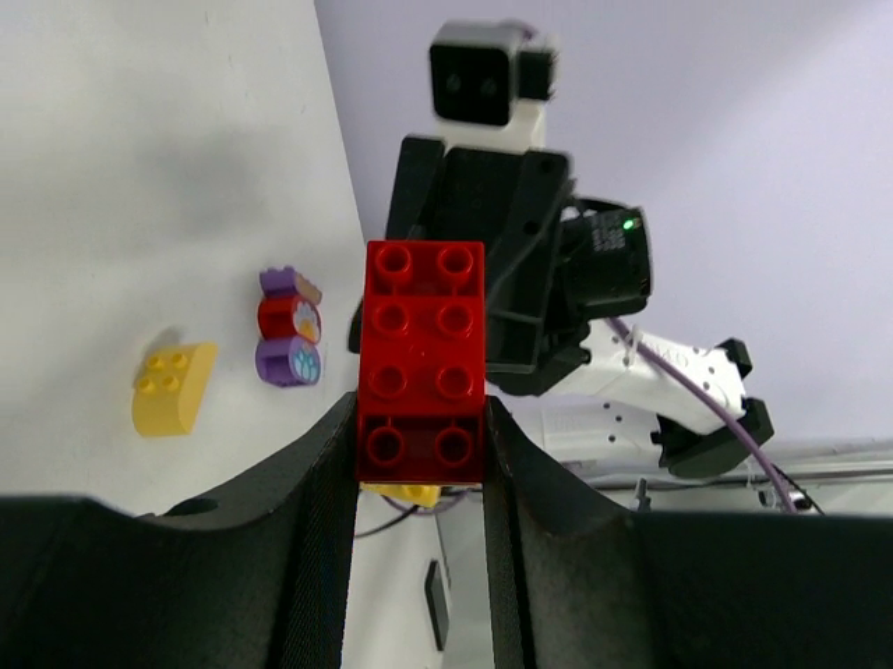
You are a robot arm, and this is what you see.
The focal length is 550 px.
Does a 7 centimetres opening suffice to grasp the red brick across its width? Yes or no?
Answer:
yes
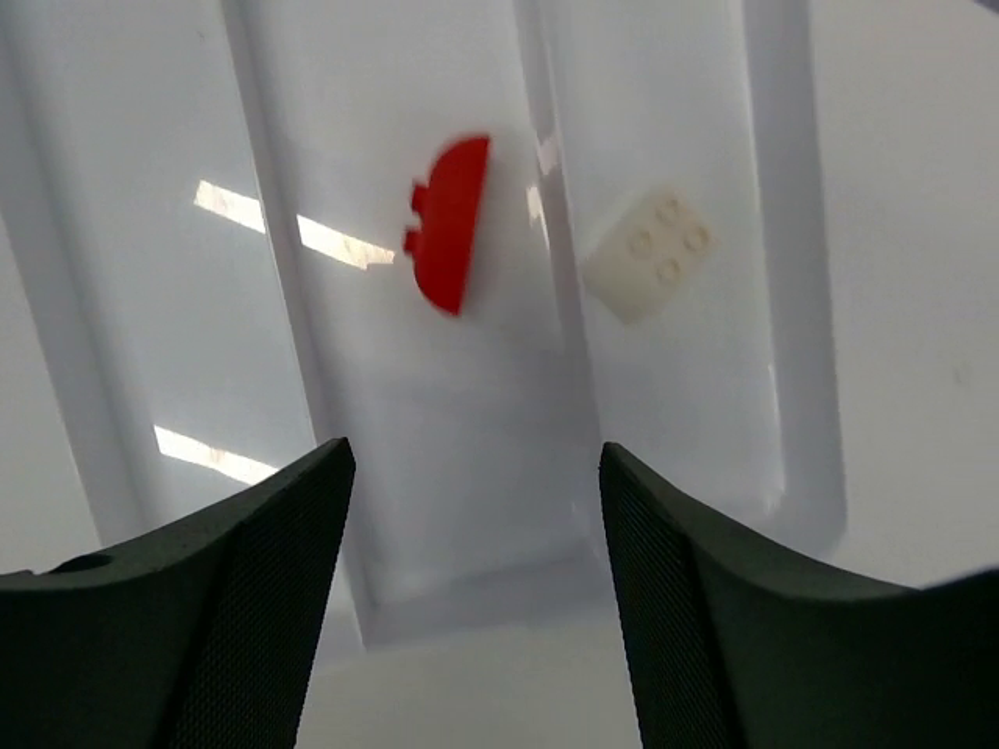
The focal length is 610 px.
Does a 2 centimetres opening suffice to grasp the white brick seen at column 651, row 255 across its width? Yes or no?
Answer:
no
